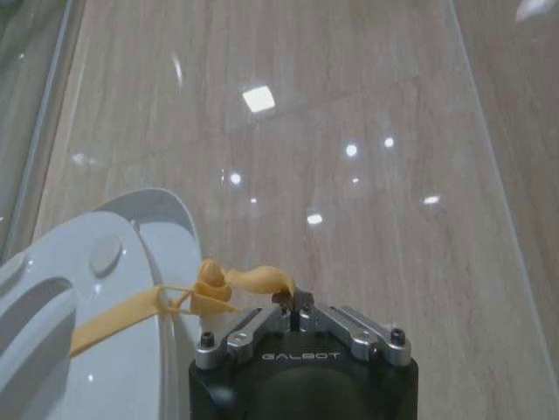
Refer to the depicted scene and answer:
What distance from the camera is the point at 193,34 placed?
74.5cm

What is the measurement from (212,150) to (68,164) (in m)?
0.466

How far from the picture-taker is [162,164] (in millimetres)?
660

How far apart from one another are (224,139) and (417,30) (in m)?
0.416

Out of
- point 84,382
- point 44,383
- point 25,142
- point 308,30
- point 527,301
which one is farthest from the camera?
point 25,142

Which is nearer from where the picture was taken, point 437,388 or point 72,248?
point 72,248

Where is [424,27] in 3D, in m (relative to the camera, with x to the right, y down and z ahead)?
(0.268, -0.263, 0.536)

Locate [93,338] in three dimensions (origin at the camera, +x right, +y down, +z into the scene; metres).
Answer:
(-0.136, 0.067, 0.202)

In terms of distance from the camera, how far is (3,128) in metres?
0.878

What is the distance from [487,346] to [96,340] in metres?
0.454

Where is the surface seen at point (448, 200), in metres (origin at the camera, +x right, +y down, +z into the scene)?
(0.260, -0.014, 0.444)

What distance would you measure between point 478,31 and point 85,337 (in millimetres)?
606

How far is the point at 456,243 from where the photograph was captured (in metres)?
0.426

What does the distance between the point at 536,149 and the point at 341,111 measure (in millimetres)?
301

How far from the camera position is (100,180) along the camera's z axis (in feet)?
2.351

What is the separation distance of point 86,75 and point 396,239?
3.128ft

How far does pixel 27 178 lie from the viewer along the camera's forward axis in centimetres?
77.0

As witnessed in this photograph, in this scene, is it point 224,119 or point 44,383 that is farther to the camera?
point 224,119

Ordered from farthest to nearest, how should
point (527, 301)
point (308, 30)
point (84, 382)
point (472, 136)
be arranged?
1. point (308, 30)
2. point (472, 136)
3. point (527, 301)
4. point (84, 382)

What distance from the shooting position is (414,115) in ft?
1.634

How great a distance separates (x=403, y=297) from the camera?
432mm

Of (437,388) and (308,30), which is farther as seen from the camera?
(308,30)

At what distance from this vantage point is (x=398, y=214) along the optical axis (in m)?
0.465
